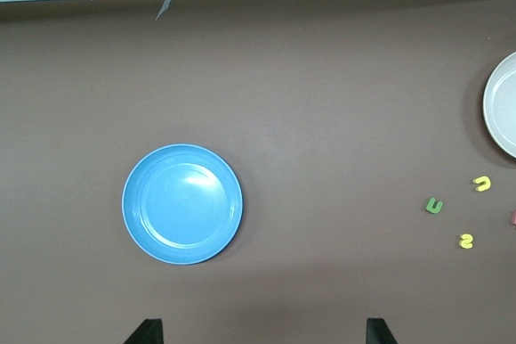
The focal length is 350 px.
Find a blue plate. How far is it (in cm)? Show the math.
Location: (182, 203)
Edge pixels: (139, 161), (225, 247)
Size in pixels = sqrt((225 - 139)^2 + (247 - 161)^2) = 122 px
Real size ≈ 19.8 cm
Distance = focal length * real size / size in pixels = 350 * 19.8 / 122 = 56.8 cm
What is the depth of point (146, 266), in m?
0.587
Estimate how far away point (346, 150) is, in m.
0.590
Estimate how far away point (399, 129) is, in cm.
59.1
